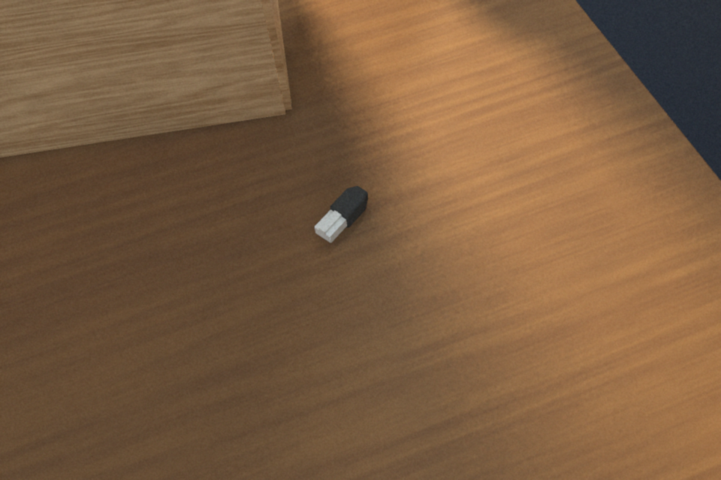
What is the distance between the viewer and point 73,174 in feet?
1.539

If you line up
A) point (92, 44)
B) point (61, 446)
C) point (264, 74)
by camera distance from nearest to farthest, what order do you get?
1. point (61, 446)
2. point (92, 44)
3. point (264, 74)

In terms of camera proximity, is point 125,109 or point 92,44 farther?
point 125,109

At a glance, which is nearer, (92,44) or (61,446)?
(61,446)

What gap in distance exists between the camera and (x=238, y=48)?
0.430 m

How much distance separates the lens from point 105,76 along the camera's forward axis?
1.419ft

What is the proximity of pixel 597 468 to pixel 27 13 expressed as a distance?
368 millimetres

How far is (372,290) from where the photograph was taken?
16.29 inches

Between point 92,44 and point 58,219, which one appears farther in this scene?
point 58,219

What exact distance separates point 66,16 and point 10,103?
0.079 meters

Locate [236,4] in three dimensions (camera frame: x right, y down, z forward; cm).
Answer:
(-6.7, -12.8, 40.3)

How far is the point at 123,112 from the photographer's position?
0.460 m

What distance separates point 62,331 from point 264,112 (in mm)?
181

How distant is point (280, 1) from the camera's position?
0.542m

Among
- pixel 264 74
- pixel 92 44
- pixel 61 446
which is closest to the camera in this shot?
pixel 61 446

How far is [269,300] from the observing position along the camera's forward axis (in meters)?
0.414

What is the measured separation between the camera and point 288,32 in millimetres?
525

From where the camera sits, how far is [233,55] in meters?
0.434

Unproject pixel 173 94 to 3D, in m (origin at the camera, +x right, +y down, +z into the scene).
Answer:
(-0.113, -0.089, 0.453)

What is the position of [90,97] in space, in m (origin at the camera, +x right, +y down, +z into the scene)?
(-0.161, -0.085, 0.445)

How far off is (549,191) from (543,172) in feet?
0.046

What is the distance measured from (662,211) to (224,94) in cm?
27.0

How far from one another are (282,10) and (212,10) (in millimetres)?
141
